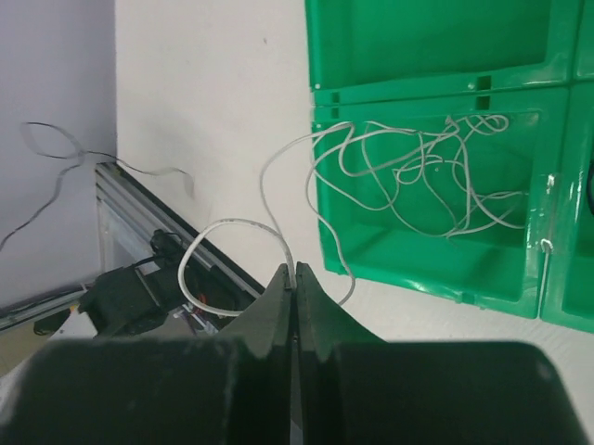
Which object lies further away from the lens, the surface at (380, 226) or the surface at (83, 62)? surface at (83, 62)
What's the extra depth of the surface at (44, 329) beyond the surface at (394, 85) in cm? 52.2
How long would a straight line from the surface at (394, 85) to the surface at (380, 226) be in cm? 13.7
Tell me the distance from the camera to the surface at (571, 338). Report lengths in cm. 25.4
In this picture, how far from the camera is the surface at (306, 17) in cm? 26.6
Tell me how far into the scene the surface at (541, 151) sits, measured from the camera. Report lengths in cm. 17.0
